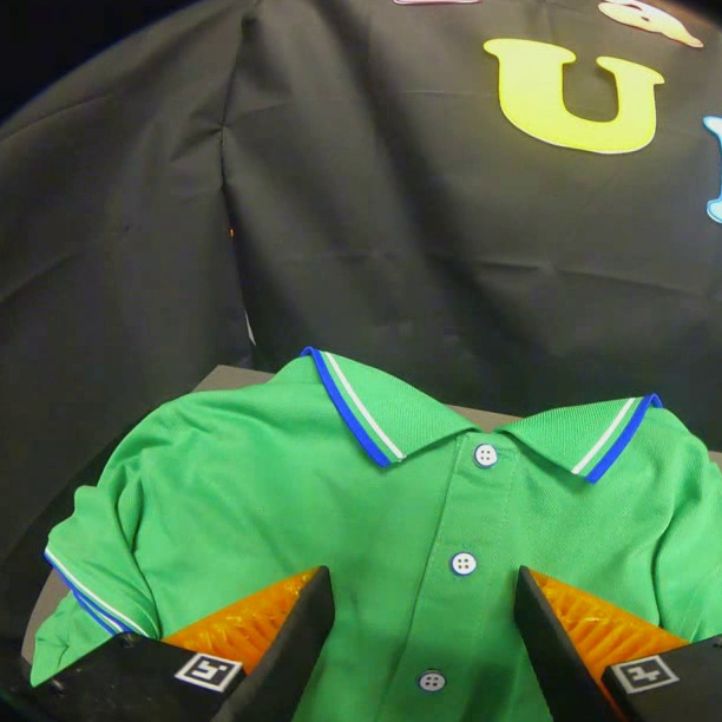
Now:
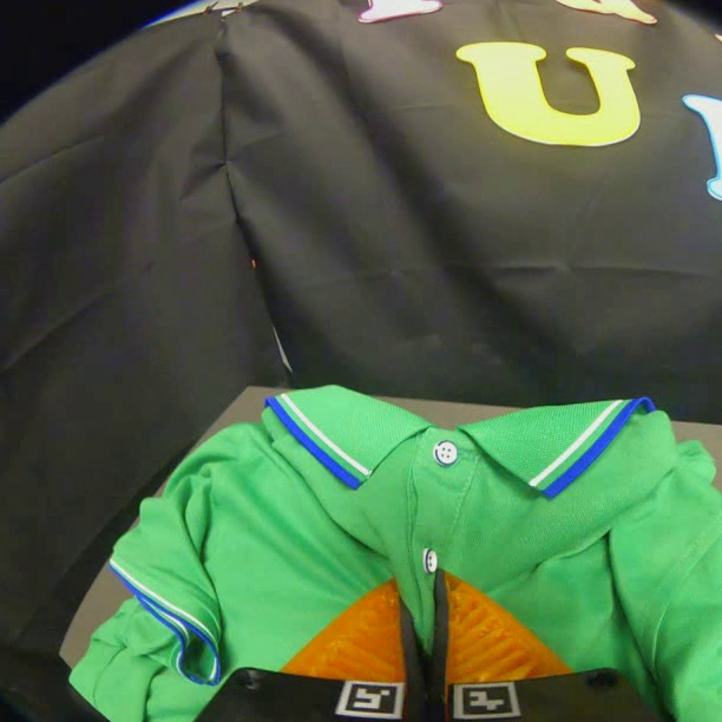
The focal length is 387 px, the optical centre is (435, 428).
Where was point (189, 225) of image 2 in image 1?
[174, 188]
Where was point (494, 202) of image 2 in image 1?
[491, 196]
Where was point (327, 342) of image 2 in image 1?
[296, 320]
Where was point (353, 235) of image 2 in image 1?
[339, 213]
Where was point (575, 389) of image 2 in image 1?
[544, 392]
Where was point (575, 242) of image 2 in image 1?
[565, 245]
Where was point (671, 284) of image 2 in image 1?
[654, 298]
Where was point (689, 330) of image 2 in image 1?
[664, 344]
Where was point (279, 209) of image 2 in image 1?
[268, 179]
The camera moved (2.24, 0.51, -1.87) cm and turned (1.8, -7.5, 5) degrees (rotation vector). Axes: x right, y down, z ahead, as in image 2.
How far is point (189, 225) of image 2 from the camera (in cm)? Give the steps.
Match in image 1: (174, 188)
Lens distortion: too large to triangulate
Depth by eye: about 47.0 cm
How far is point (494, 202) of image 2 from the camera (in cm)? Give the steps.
Match in image 1: (491, 196)
Lens distortion: too large to triangulate
Depth by eye: about 55.4 cm
